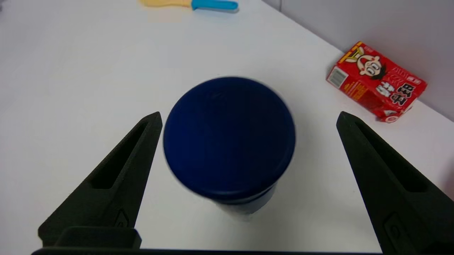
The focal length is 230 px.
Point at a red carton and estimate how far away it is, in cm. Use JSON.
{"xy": [376, 83], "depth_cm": 26.3}
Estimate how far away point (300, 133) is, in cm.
28.8
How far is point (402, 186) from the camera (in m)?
0.078
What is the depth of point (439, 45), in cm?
23.0
